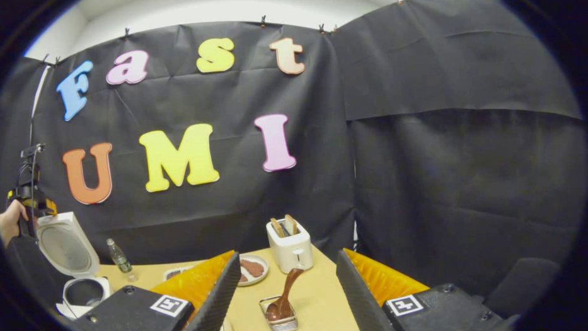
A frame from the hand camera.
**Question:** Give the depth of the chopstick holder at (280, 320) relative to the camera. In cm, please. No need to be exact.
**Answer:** 34 centimeters.

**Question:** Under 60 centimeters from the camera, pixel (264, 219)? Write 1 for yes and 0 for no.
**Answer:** 0

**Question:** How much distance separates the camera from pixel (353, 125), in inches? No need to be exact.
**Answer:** 43 inches.

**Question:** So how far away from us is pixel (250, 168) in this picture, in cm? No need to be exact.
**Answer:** 92 centimeters.

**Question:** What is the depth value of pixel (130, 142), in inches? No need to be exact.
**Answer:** 27 inches.

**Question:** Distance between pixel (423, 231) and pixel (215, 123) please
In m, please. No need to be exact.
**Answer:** 1.11 meters.

